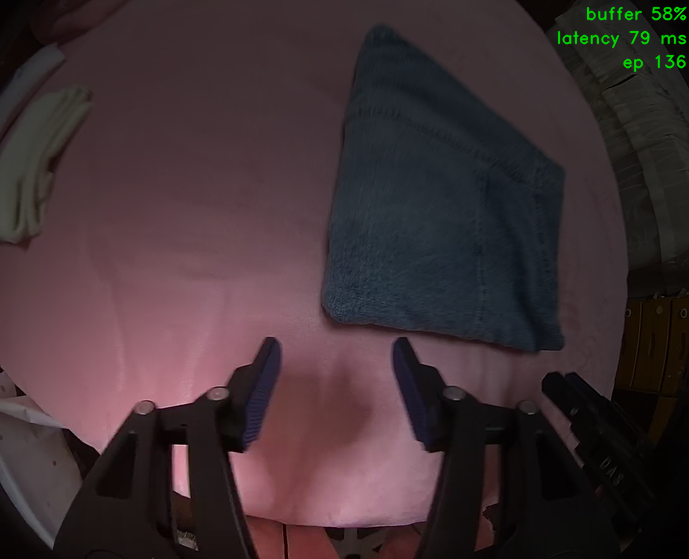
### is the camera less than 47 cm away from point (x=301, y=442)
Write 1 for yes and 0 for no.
1

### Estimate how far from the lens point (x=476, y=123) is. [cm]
26.4

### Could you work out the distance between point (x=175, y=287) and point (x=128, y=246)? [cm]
7.4

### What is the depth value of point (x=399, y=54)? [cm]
25.2

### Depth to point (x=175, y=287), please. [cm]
19.7

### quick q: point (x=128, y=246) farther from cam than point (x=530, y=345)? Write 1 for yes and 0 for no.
0

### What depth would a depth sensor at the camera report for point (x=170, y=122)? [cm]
21.1

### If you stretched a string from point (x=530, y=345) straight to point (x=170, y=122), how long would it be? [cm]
47.8

